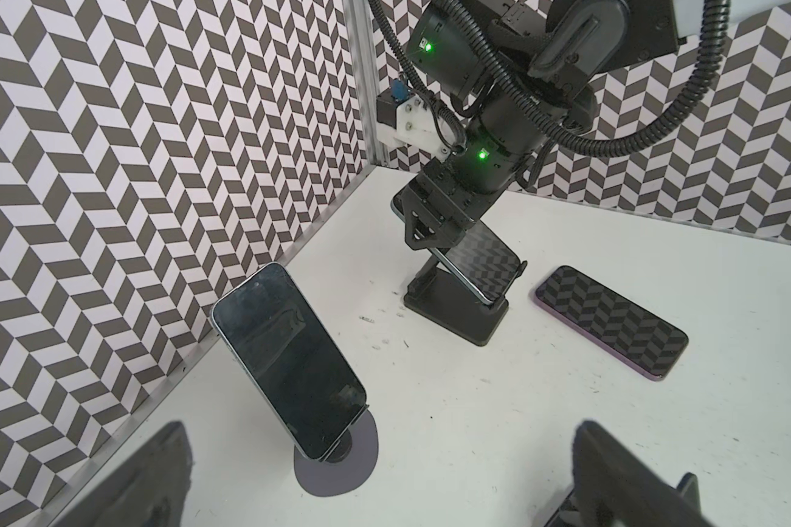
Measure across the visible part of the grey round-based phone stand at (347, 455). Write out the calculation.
True size ≈ 8.1 cm
Opposite edges: (298, 482), (377, 440)
Size in the image = √((377 − 298)² + (482 − 440)²) = 89 px
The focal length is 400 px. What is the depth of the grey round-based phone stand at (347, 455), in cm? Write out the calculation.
Distance = focal length × true size ÷ size in the image = 400 × 8.1 ÷ 89 = 36.4 cm
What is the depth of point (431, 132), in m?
0.377
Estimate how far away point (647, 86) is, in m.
0.549
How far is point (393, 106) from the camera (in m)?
0.390
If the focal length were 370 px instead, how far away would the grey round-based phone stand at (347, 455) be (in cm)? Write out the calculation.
Distance = focal length × true size ÷ size in the image = 370 × 8.1 ÷ 89 = 33.7 cm
